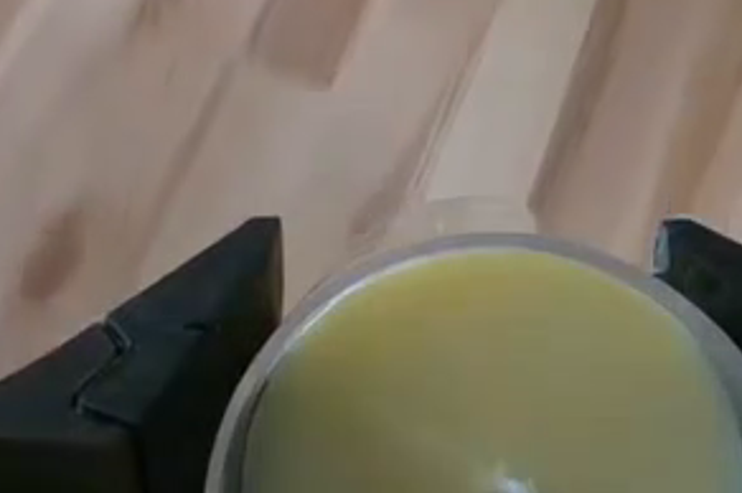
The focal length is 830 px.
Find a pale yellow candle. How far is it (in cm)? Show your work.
Location: (496, 440)
Endpoints: (255, 414), (730, 414)
Span in pixels = 730 - 255 = 475 px
Real span ≈ 4.1 cm
Distance = focal length · real span / span in pixels = 830 · 4.1 / 475 = 7.2 cm
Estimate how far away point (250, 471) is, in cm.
7.2
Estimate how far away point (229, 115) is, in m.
0.327
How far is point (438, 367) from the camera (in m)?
0.070
